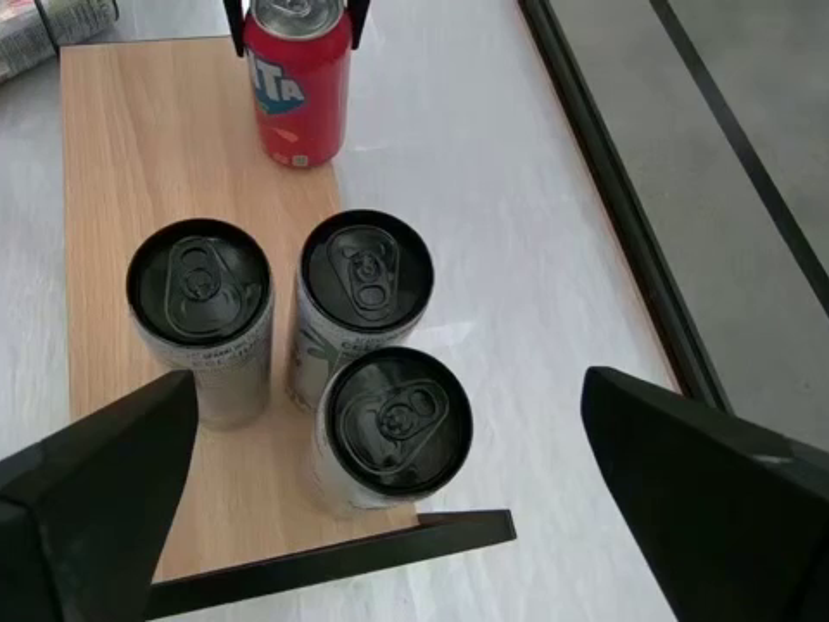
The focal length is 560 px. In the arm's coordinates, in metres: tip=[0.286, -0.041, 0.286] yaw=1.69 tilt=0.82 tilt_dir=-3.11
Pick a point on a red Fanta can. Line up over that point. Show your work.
Red Fanta can: at (299, 78)
Going straight down, the gripper lands at: (339, 487)
Offset right in the image: about -0.021 m
Offset up in the image: about 0.239 m
Image right, in the arm's axes = (cos(yaw), sin(yaw)) = (cos(1.69), sin(1.69)) = (-0.119, 0.993)
Image up, in the arm's axes = (-sin(yaw), cos(yaw)) = (-0.993, -0.119)
Move = offset right * image right + offset up * image up = -0.021 * (-0.119, 0.993) + 0.239 * (-0.993, -0.119) = (-0.235, -0.049) m
Goal = tip + move = (0.286, -0.041) + (-0.235, -0.049) = (0.051, -0.090) m
Length of the move = sqrt((-0.235)^2 + (-0.049)^2) = 0.240 m
Lined up before the move (within 0.02 m)? 0.240 >= 0.02, so no
